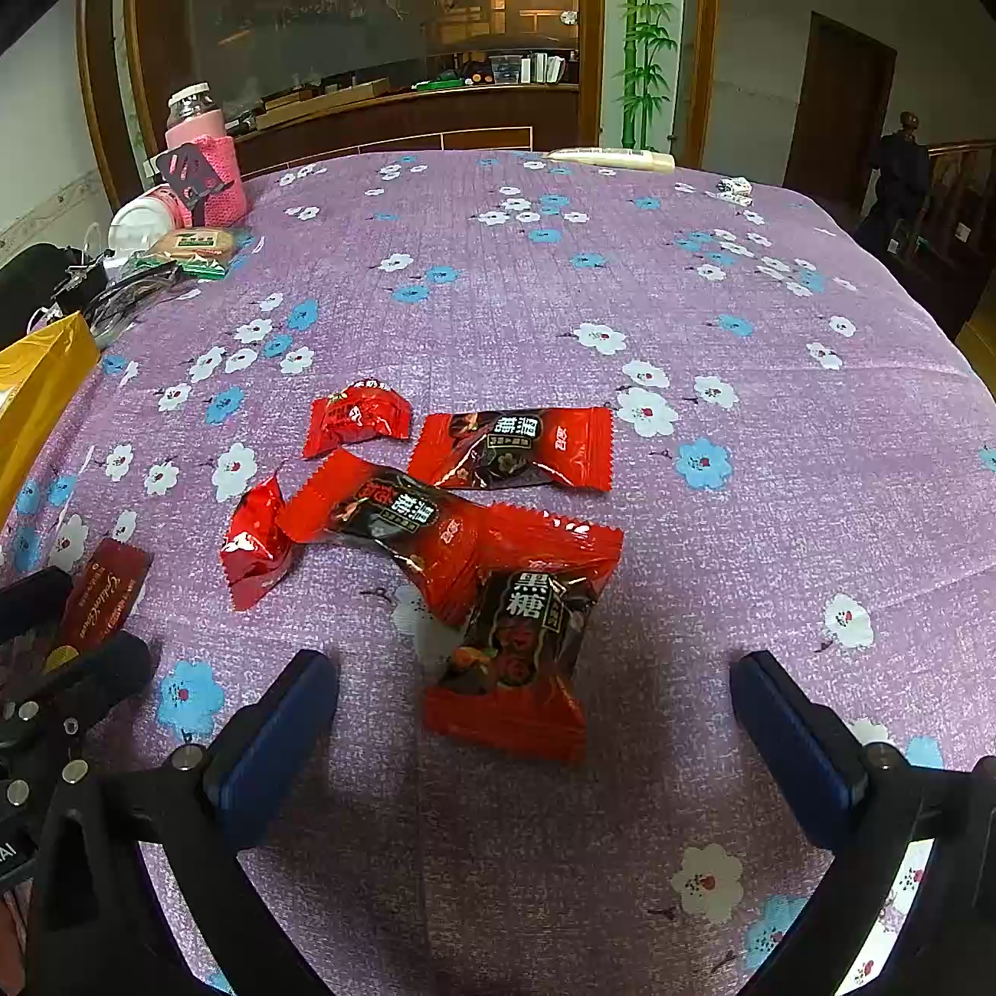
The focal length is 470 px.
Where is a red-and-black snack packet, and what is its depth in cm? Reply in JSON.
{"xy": [522, 447], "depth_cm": 14.0}
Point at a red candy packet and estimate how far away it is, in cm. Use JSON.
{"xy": [258, 555], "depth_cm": 11.0}
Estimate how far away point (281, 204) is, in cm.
35.3
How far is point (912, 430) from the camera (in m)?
0.164
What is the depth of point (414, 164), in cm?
38.6
